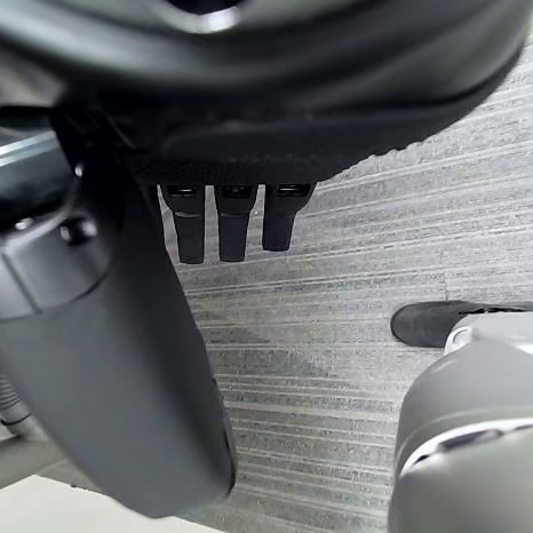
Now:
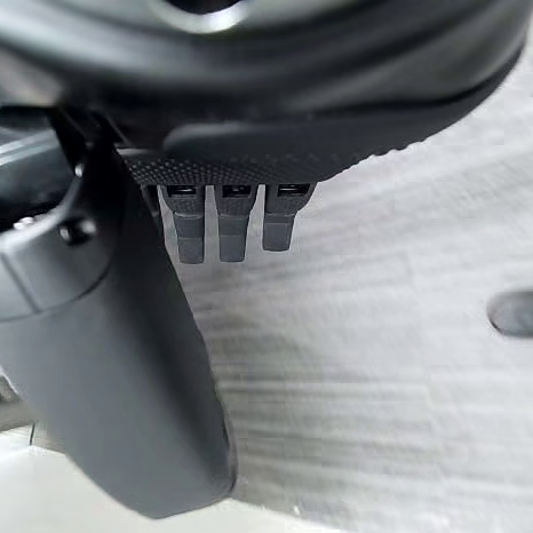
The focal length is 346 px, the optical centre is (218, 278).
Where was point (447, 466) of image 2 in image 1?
hidden
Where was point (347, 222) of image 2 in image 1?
[379, 235]
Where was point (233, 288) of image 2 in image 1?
[240, 298]
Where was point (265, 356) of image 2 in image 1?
[275, 376]
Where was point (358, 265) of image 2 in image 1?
[390, 284]
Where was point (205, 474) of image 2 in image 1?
on the gripper
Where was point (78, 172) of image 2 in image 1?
on the gripper
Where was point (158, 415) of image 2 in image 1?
on the gripper
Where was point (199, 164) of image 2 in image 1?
on the gripper
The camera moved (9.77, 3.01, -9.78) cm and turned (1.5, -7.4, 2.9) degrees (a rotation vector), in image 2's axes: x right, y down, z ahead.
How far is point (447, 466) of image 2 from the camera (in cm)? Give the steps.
Same point in image 1: hidden, so can't triangulate
Depth ≈ 54.0 cm
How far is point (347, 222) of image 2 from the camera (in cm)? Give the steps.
Same point in image 1: (379, 235)
Lens distortion: small
Without the rotation = (379, 235) rotated by (-1.5, 7.4, -2.9) degrees = (434, 232)
Shift in x = 434 − 347 = 87 px
Pixels from centre = 434 − 218 = 216 px
Depth = (focal length × move right − pixels from centre × move ahead) / shift = (346 × 9.77 − 216 × (-9.78)) / 87 = (3380.42 − (-2112.48)) / 87 = 5492.9 / 87 = 63.1 cm
